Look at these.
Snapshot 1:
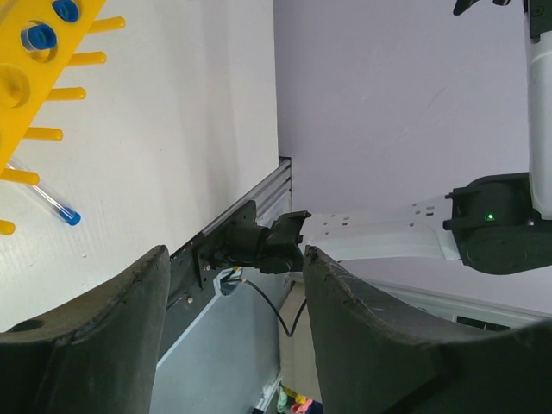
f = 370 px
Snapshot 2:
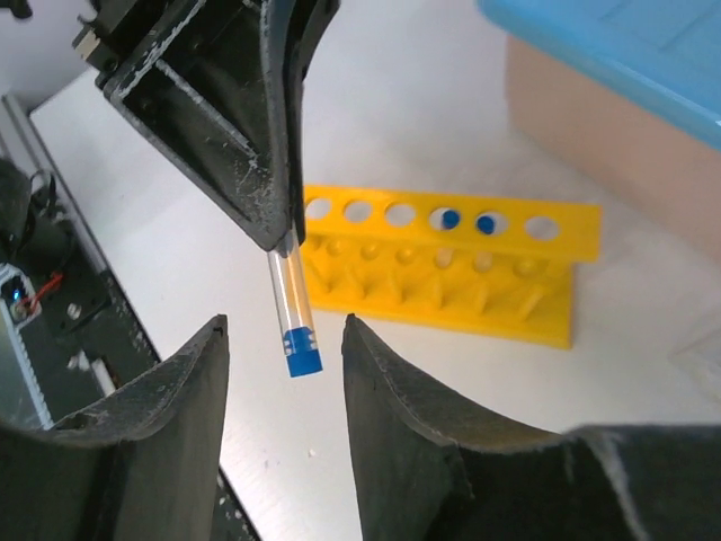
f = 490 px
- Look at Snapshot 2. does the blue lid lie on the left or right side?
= right
